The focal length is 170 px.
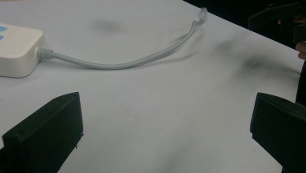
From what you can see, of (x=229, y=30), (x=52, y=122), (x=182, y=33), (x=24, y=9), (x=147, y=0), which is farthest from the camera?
(x=147, y=0)

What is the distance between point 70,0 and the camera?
391 mm

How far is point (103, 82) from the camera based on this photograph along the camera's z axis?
0.736 ft

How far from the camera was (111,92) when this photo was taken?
0.215 m

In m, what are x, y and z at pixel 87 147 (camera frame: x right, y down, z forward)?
(-0.060, 0.056, 0.157)

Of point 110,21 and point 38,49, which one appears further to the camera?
point 110,21

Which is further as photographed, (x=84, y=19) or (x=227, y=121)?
(x=84, y=19)

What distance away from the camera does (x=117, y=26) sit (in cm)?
35.0

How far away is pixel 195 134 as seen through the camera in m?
0.197

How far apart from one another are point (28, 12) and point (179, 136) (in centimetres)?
33.8

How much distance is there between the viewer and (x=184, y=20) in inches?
18.26

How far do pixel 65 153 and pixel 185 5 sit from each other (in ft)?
1.922

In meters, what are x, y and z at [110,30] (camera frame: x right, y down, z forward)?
(-0.081, -0.109, 0.334)

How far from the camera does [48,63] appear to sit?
8.86 inches

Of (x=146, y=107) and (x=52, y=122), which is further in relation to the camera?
(x=146, y=107)

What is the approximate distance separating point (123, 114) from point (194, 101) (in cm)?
10.0

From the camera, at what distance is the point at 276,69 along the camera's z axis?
37.2 cm

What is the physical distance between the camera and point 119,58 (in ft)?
0.892

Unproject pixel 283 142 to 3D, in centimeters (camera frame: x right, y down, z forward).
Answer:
(5.2, 2.2, 7.0)

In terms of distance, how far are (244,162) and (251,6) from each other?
23.43 inches

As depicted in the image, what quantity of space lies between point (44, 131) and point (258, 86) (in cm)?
33.3

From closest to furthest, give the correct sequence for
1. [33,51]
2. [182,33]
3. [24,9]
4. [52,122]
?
[52,122], [33,51], [24,9], [182,33]

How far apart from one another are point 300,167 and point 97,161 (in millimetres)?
139
